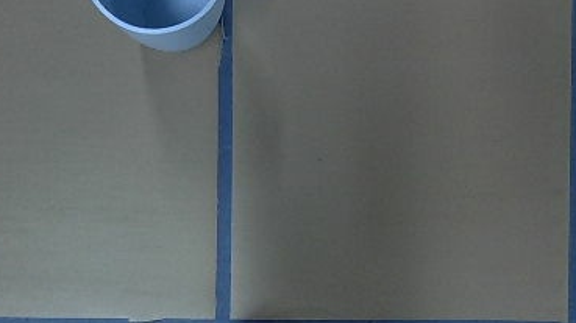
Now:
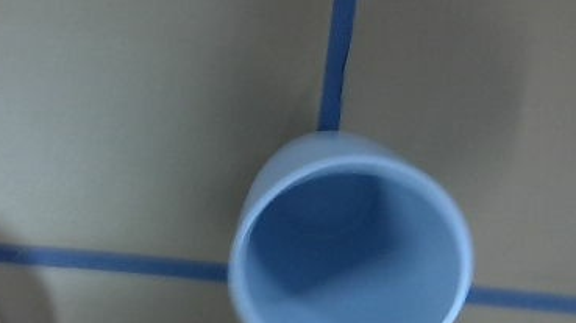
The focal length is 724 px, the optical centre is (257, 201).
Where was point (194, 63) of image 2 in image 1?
[484, 180]
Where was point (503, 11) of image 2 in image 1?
out of view
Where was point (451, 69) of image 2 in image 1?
out of view
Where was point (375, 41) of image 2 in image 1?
out of view
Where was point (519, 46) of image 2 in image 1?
out of view
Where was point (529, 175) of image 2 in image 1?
out of view
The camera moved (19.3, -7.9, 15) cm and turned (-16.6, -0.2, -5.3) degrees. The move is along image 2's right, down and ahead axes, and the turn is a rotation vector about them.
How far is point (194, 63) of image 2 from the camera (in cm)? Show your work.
Same point in image 1: (484, 180)
Lens distortion: small
With the camera's turn undone = (484, 180) rotated by (16.6, 0.2, 5.3) degrees = (509, -15)
Shift in x = 509 − 194 = 315 px
Pixels from centre = 509 − 257 = 252 px
Depth = (focal length × move right − pixels from centre × move ahead) ÷ shift = (724 × 19.3 − 252 × 15) ÷ 315 = (13973.2 − 3780) ÷ 315 = 10193.2 ÷ 315 = 32.4 cm
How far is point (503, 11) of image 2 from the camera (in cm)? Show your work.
Same point in image 1: out of view, so can't triangulate
Estimated depth ≈ 31.6 cm
